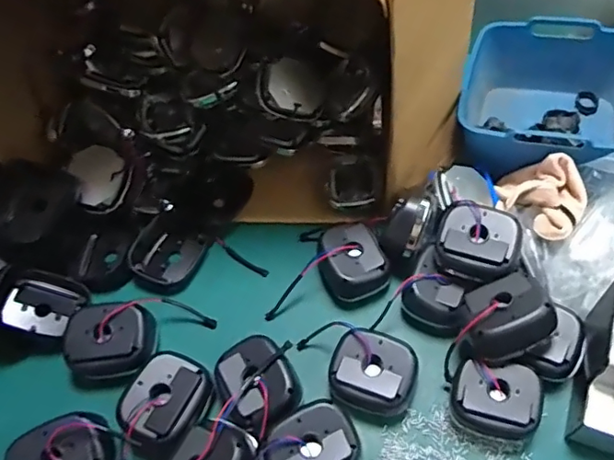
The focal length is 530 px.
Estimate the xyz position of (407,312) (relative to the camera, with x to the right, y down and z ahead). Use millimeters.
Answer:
(149, 122, 765)

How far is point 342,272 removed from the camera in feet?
2.520

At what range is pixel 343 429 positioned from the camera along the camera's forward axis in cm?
64.7

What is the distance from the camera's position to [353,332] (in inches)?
27.85

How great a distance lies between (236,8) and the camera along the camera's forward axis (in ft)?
2.979

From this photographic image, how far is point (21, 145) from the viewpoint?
103.9 centimetres

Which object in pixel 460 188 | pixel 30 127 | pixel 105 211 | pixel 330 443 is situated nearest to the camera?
pixel 330 443

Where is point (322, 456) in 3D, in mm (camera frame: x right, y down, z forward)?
(20, 274, 636)

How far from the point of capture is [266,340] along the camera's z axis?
0.727 meters

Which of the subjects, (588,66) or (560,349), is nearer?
(560,349)

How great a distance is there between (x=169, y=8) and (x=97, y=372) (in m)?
0.563

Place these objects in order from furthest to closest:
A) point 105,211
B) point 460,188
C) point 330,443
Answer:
point 105,211 > point 460,188 > point 330,443

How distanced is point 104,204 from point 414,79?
0.537 meters

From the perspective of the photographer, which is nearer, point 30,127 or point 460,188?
point 460,188

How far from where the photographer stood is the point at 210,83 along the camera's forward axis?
880mm

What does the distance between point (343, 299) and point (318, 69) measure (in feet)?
1.257

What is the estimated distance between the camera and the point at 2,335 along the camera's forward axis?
0.832 metres

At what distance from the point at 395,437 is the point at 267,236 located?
0.388 metres

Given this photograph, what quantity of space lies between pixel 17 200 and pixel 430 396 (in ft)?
2.266

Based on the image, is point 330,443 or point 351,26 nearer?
point 330,443

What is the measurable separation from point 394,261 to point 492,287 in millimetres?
158

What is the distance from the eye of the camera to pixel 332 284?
2.617 feet

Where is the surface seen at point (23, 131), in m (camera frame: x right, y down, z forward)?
(-0.517, -0.182, 1.034)
